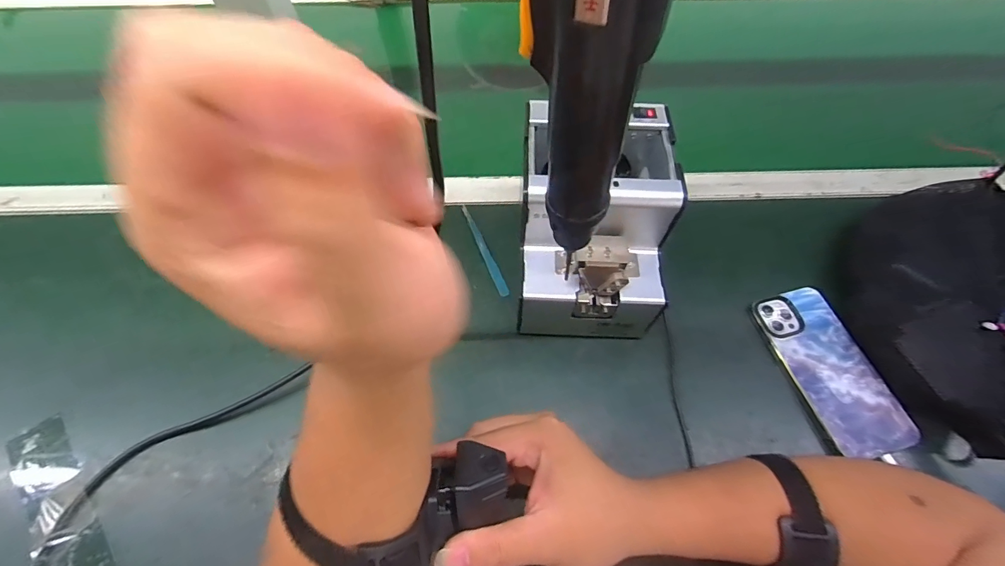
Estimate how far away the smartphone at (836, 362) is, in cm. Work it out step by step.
Opposite edges: (773, 297), (887, 454)
Actual span across the view ~ 18.6 cm
Span in pixels = sqrt((887 - 773)**2 + (454 - 297)**2) = 194 px
Focal length ~ 420 px
Distance = focal length * actual span / span in pixels = 420 * 18.6 / 194 = 40.3 cm
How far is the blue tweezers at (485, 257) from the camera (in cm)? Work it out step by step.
Opposite edges: (461, 206), (506, 296)
Actual span across the view ~ 11.3 cm
Span in pixels = sqrt((506 - 461)**2 + (296 - 206)**2) = 101 px
Distance = focal length * actual span / span in pixels = 420 * 11.3 / 101 = 47.0 cm
